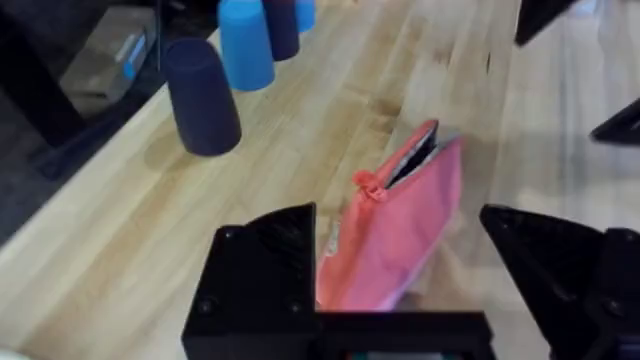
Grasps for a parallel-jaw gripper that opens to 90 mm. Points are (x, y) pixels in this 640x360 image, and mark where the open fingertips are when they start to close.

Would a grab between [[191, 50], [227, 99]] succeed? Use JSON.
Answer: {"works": true}

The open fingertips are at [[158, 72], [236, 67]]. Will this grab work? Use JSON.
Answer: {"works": true}

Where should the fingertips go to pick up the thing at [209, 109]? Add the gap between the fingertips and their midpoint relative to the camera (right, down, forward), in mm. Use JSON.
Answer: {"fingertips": [[157, 89], [236, 76]], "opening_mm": 81, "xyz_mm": [-125, -105, 381]}

